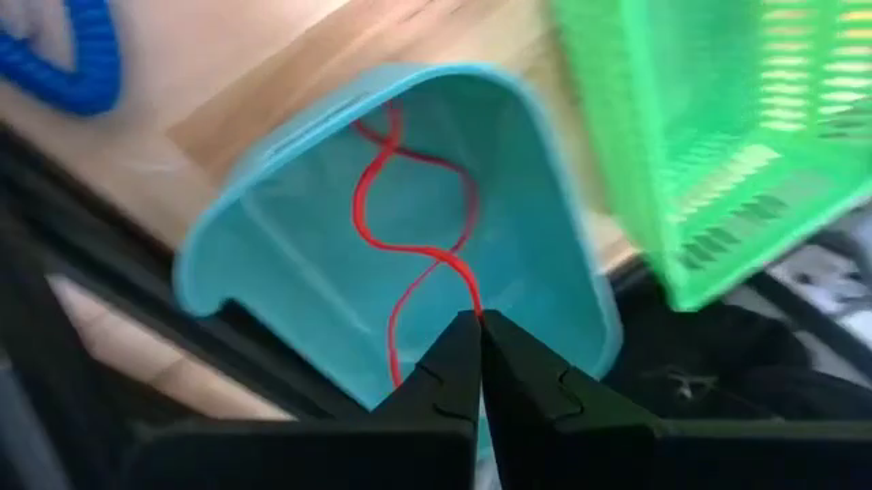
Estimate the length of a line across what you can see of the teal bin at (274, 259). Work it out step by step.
Physical size: about 11.0 cm
Edge pixels: (176, 263), (578, 211)
Apparent size = sqrt((578 - 176)^2 + (263 - 211)^2) = 405 px
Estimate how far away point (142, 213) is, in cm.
15.3
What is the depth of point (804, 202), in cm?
19.9
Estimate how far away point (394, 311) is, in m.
0.21
